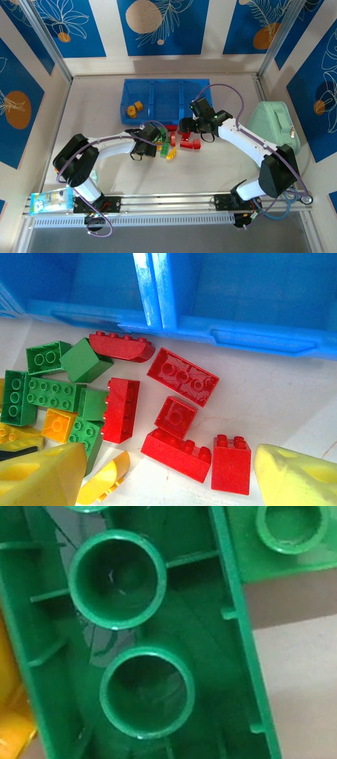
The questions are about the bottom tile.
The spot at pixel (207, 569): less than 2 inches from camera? no
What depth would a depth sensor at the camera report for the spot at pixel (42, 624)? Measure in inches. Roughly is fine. 3 inches.
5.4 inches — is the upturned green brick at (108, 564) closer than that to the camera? yes
